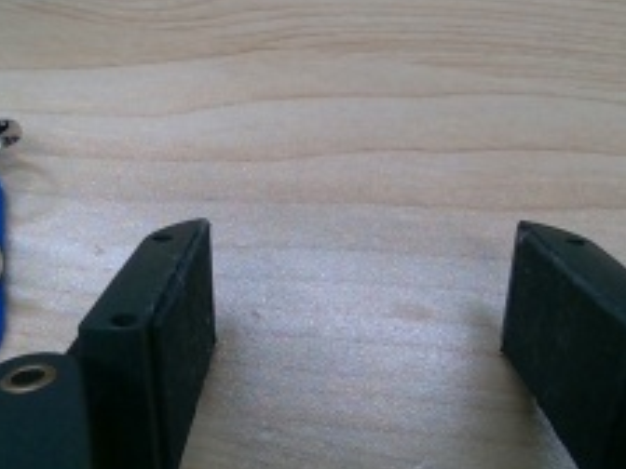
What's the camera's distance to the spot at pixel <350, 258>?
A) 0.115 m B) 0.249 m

A) 0.115 m

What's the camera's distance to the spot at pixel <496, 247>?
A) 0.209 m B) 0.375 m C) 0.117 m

C) 0.117 m

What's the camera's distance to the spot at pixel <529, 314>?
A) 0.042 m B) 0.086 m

B) 0.086 m

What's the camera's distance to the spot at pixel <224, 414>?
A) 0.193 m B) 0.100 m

B) 0.100 m

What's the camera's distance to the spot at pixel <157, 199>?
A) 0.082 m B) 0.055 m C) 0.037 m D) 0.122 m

D) 0.122 m

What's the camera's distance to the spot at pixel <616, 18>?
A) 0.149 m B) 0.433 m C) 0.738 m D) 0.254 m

A) 0.149 m

